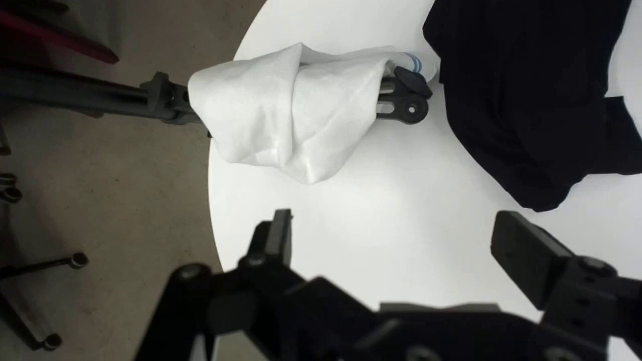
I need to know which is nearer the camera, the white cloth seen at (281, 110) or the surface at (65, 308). the white cloth seen at (281, 110)
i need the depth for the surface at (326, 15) Looks like 565 millimetres.
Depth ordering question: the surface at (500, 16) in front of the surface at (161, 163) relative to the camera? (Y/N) Y
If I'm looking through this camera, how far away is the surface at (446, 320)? It's roughly 93 millimetres from the lens.
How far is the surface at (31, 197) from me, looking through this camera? The depth is 1574 millimetres.
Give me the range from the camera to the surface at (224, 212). It's 639 millimetres away.
